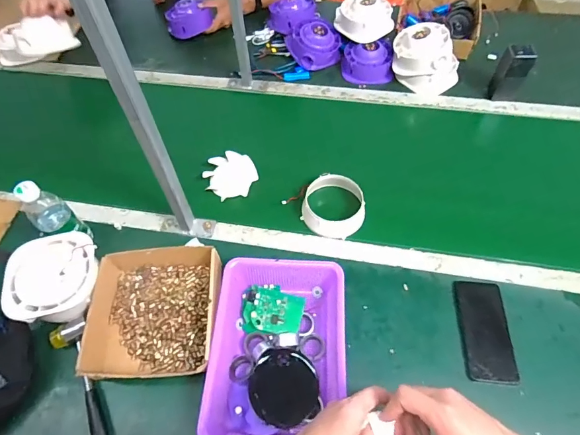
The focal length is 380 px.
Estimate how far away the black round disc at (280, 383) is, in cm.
56.6
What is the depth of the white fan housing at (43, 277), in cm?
65.8
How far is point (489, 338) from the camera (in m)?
0.630
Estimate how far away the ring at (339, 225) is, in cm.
75.7
